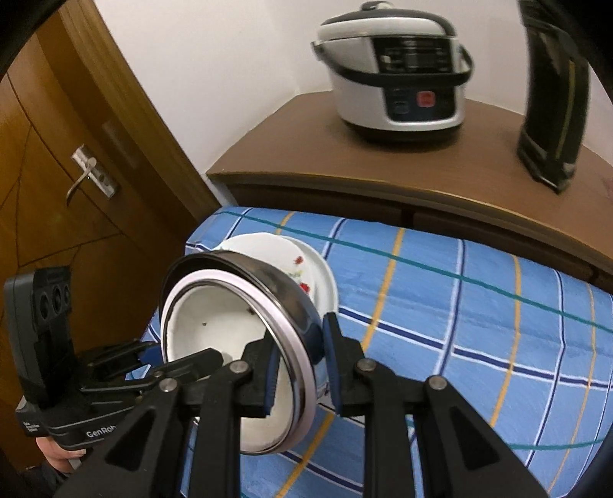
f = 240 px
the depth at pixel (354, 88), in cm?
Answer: The camera sees pixel (354, 88) at a depth of 23.3 cm.
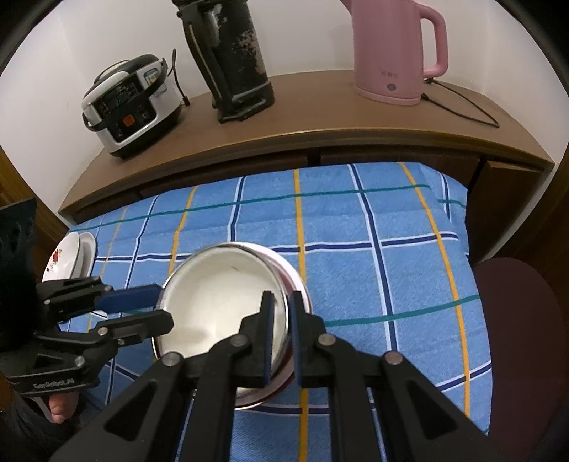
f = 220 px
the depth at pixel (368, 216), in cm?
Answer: The camera sees pixel (368, 216) at a depth of 23.3 cm.
